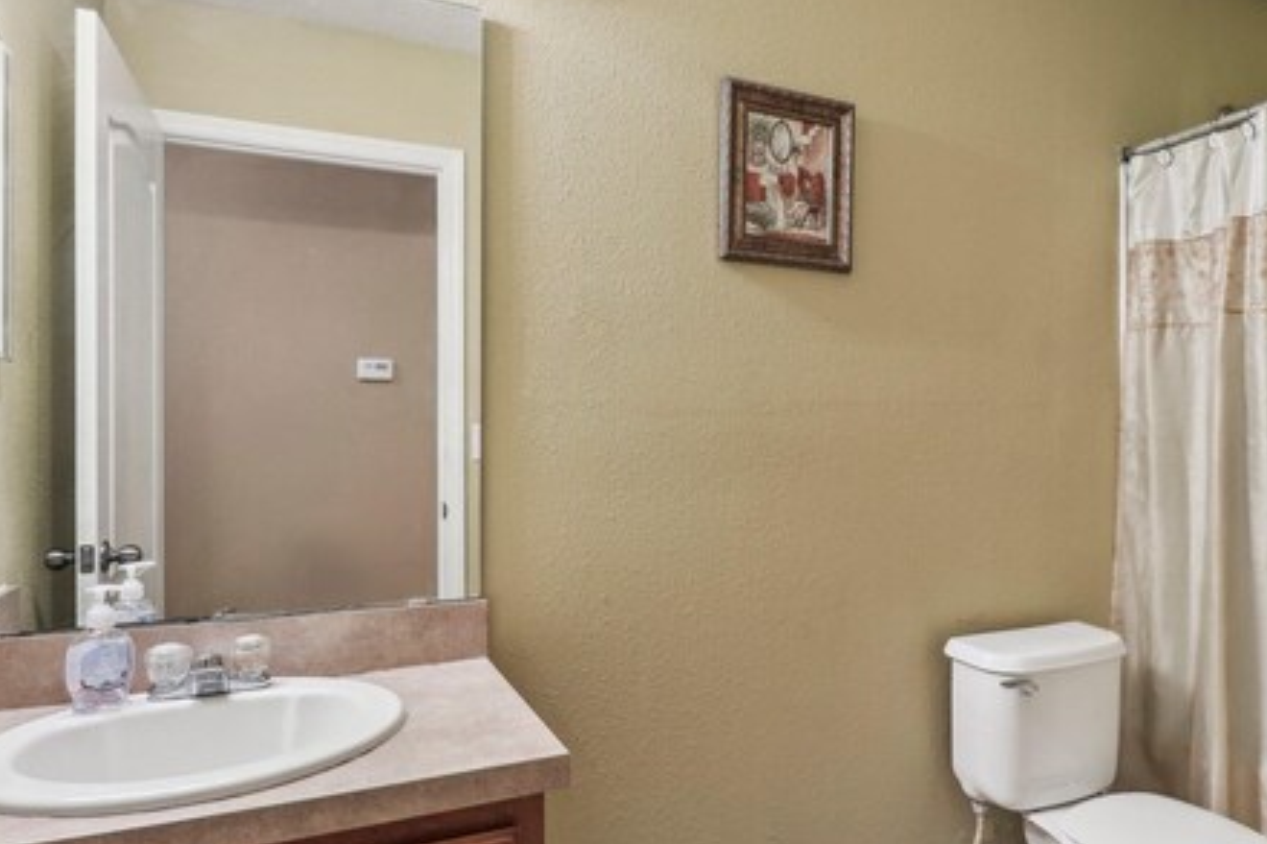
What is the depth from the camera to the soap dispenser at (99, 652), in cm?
119.0
